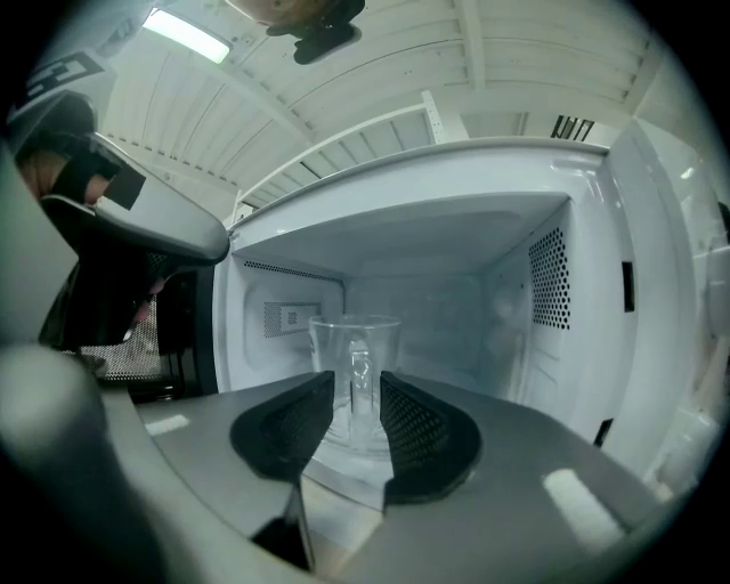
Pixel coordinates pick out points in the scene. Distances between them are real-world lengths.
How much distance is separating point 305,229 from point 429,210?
0.267 feet

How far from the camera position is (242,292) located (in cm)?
17.7

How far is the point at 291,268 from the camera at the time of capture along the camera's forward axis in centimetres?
24.6

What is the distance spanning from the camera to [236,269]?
0.17m

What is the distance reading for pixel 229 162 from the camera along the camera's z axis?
1.88 m

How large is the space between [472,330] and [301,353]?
0.30 m

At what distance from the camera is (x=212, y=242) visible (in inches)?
3.00

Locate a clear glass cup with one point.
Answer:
(355, 365)

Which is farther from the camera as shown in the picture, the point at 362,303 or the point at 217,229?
the point at 362,303

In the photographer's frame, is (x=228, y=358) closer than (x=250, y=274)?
Yes

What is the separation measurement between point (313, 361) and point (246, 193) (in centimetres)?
183.1

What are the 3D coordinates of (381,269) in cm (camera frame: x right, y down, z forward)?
(3.3, -3.6, 30.9)

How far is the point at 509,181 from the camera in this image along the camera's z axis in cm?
5.7

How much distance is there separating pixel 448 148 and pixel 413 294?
0.893 ft

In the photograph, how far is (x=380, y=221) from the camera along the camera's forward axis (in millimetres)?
98

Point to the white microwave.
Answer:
(457, 240)

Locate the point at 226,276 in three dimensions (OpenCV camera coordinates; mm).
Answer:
(-151, -14, 162)

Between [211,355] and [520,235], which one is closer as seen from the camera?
[520,235]

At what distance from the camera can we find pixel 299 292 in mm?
287
